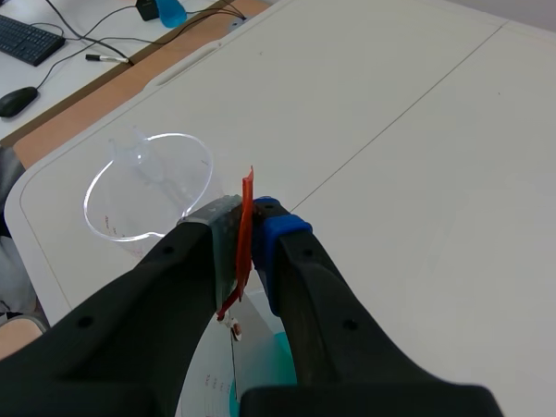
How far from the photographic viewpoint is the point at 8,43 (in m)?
1.040

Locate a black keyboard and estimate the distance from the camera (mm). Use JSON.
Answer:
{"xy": [20, 38], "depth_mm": 1040}

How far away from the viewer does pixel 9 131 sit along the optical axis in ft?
2.700

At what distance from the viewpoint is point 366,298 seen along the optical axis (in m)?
0.266

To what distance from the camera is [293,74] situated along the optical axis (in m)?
0.417

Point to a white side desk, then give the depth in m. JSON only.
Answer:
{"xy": [95, 1], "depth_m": 1.107}

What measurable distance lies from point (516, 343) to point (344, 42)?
359 millimetres

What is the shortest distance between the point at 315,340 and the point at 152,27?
1.079m

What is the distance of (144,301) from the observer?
0.073 metres

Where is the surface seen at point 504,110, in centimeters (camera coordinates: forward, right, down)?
(33.2, 21.3, -9.2)

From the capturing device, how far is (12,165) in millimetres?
1030

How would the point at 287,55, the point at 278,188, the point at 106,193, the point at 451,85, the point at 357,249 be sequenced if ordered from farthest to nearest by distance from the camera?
the point at 287,55
the point at 451,85
the point at 278,188
the point at 357,249
the point at 106,193

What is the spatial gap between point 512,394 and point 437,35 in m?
0.367

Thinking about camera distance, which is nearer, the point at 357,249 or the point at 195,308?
the point at 195,308

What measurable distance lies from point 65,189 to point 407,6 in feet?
1.504

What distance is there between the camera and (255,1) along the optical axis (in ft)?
3.097

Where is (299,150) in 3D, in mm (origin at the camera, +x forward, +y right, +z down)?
(354, 21, -57)

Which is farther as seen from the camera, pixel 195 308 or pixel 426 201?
pixel 426 201

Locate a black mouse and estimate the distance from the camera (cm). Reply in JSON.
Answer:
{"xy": [16, 100], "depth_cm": 85.3}

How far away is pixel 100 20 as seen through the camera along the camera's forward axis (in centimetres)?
103.0

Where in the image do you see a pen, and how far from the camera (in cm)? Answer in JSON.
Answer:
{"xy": [100, 57], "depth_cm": 91.3}
